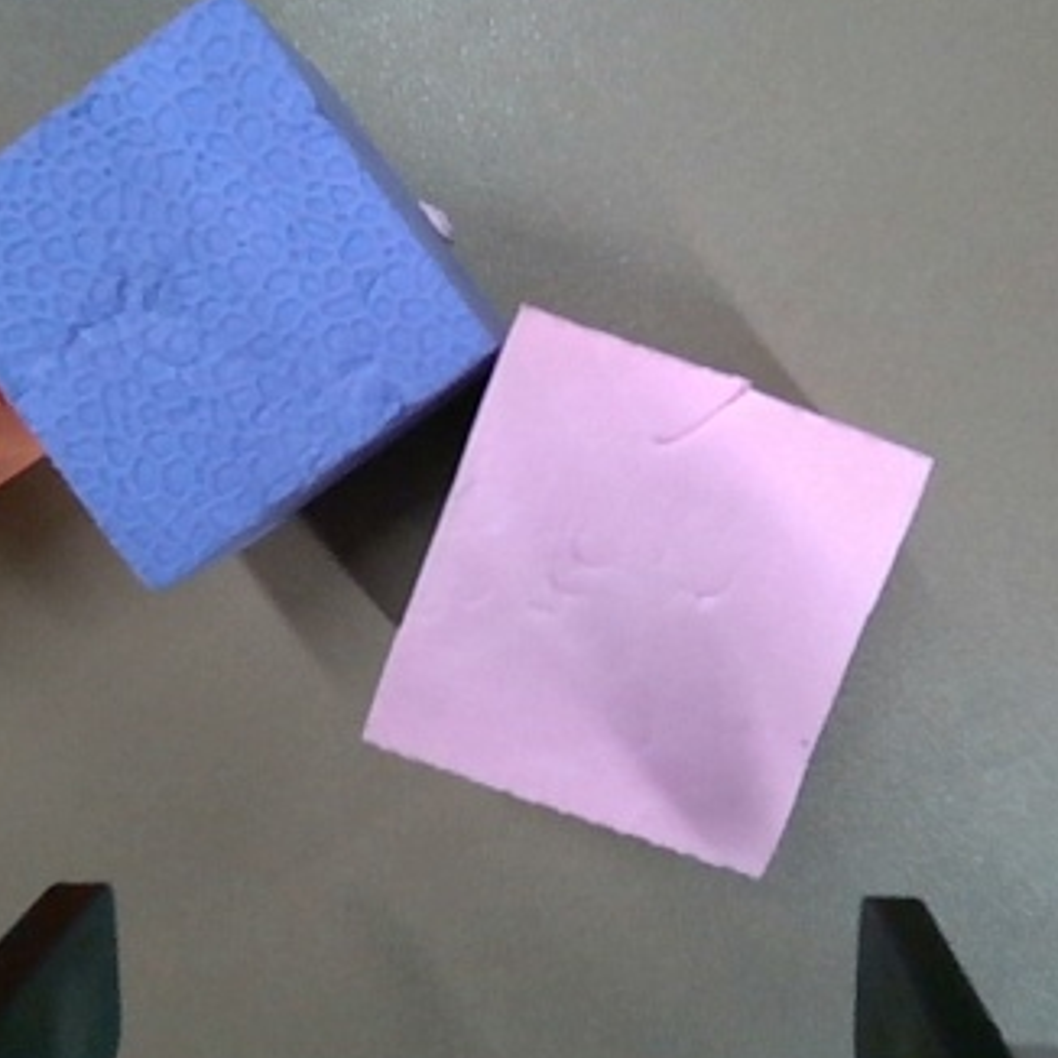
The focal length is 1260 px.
For my lab report, what is the width of the pink block seen at 653,592?
Answer: 2.3 inches wide.
Give me the depth of the pink block seen at 653,592.
Answer: 6.7 inches.
Depth reading at the purple block seen at 199,277?
Answer: Around 6.5 inches.
